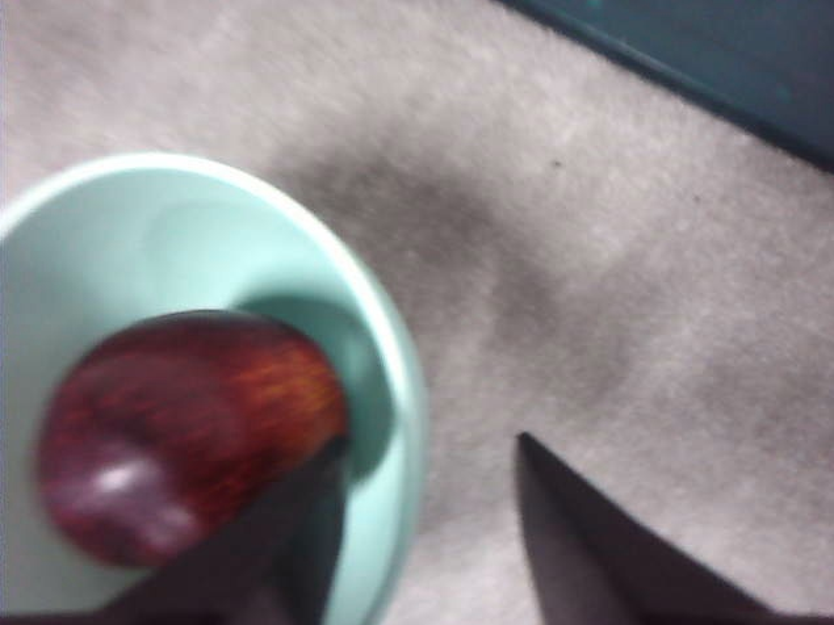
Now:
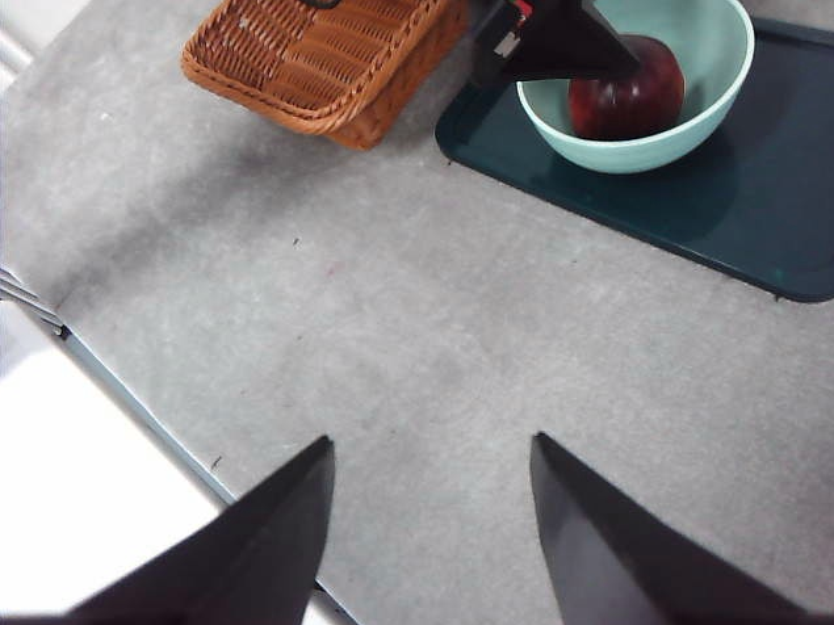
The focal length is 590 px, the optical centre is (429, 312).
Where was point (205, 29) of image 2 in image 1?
out of view
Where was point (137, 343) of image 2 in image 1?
out of view
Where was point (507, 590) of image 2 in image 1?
out of view
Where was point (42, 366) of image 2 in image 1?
out of view
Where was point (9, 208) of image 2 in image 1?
out of view
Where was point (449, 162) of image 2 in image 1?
out of view
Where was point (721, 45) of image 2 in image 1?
out of view
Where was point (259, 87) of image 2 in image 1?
out of view
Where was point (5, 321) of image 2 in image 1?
out of view
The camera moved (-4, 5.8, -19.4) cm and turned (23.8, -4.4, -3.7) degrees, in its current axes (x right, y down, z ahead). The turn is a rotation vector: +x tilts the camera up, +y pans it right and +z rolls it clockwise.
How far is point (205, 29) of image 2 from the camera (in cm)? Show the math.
Match in image 1: out of view, so can't triangulate
Depth: about 46.3 cm
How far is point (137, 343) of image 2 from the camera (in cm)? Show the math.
Match in image 1: out of view, so can't triangulate
Depth: about 43.0 cm
